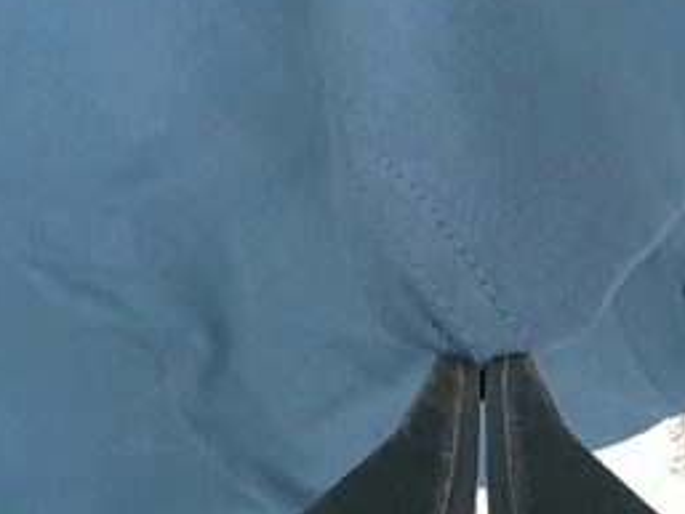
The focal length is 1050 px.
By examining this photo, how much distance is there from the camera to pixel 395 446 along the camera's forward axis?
0.10 meters

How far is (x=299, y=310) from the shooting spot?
1.080ft

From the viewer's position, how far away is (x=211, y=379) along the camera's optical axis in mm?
342

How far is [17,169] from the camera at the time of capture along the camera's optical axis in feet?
1.10

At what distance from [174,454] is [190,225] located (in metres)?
0.08

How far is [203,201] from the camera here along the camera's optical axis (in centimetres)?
32.5

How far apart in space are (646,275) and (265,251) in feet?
0.38

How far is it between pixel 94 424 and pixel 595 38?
211mm

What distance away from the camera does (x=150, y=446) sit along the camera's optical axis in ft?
1.16

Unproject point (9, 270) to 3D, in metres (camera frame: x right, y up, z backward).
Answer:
(-0.104, -0.004, -0.348)

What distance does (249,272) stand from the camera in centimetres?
32.9

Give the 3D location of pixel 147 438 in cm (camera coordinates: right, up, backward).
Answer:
(-6.2, -5.8, -35.3)

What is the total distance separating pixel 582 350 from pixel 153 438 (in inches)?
5.70

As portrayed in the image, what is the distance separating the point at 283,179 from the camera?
0.32m

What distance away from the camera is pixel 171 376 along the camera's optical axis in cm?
34.5

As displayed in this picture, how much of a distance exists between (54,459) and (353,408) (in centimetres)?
10.4

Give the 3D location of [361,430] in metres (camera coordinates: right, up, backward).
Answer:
(0.006, -0.054, -0.329)

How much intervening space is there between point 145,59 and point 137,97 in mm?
11
